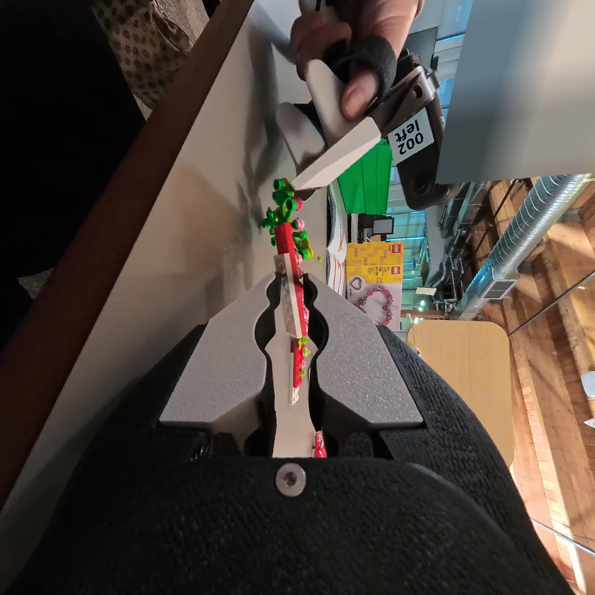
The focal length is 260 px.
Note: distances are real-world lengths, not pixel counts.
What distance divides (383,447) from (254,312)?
0.062 metres

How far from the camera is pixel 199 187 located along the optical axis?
0.118 meters

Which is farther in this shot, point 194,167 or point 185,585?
point 194,167

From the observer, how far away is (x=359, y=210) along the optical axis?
0.672 metres

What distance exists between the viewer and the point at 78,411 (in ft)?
0.227

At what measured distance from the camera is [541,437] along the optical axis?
428.3 cm

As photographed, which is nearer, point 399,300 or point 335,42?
point 335,42

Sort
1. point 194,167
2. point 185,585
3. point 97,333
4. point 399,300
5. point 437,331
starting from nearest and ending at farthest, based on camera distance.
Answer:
point 185,585
point 97,333
point 194,167
point 437,331
point 399,300

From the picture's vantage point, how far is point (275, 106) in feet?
0.687

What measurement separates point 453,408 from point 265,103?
21.9 centimetres

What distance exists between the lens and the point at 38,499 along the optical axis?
0.060 m

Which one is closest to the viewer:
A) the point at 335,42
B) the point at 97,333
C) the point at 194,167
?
the point at 97,333

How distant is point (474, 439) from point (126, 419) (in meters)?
0.084

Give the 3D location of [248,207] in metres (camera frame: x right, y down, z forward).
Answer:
(-0.031, -0.057, 0.163)

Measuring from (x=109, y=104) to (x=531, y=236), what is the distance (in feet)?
14.289

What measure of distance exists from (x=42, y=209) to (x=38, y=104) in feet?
0.206

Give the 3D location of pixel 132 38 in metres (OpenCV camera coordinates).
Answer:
(-0.417, -0.654, 0.651)

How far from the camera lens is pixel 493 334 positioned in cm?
62.1

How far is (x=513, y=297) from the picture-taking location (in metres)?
4.656

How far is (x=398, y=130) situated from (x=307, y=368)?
0.853 feet

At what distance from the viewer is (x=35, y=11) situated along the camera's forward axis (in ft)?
0.512

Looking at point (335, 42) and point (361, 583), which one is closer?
point (361, 583)

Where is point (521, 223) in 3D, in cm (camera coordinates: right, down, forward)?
(276.9, -92.0, 328.9)
